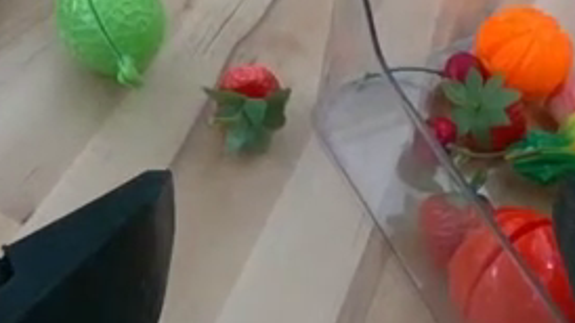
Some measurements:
Ignore everything else; how wide is the small strawberry at (250, 97)?
Options: 3.4cm | 2.2cm
3.4cm
What's the distance to the small strawberry at (250, 97) from the camera position?
Options: 303.4cm | 30.6cm | 141.3cm | 65.8cm
30.6cm
